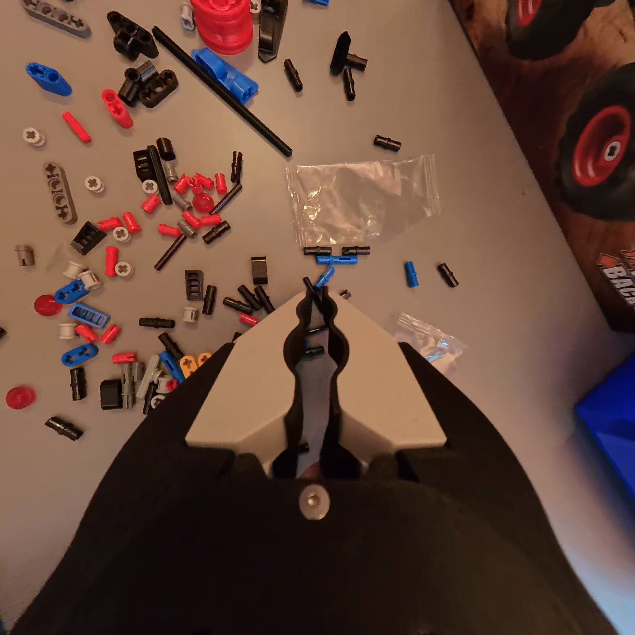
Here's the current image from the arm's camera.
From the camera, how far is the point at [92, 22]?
About 14.2 centimeters.

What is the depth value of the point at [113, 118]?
About 14.3 centimeters.

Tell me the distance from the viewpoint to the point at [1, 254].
About 13.5 centimeters.

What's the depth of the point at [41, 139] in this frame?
About 13.5 centimeters.

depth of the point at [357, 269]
About 16.0 centimeters.

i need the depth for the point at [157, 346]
About 14.4 centimeters.

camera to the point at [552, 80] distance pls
About 14.3 centimeters.

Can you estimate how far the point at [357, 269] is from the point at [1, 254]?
About 18.5 centimeters.

